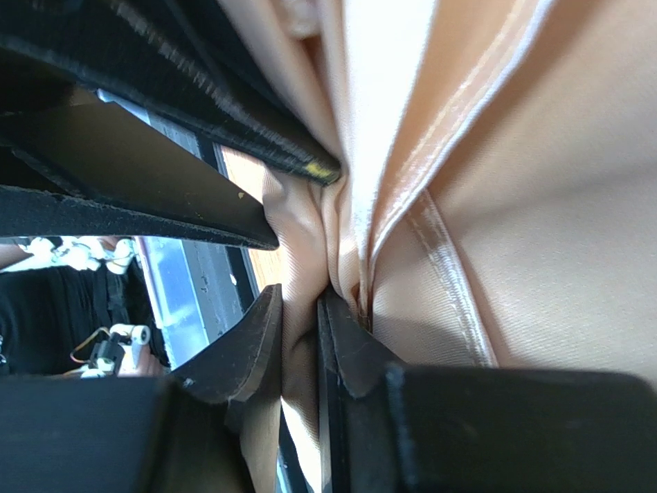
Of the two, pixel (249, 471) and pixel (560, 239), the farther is pixel (560, 239).
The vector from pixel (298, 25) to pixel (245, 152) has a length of 4.0 cm.
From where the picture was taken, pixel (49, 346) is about 97.9 cm away.
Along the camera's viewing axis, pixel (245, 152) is 10.6 cm out.
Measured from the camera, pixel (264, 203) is 13.8 cm away.
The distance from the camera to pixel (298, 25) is 11.9 cm.
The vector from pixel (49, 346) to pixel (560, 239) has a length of 114.9 cm.
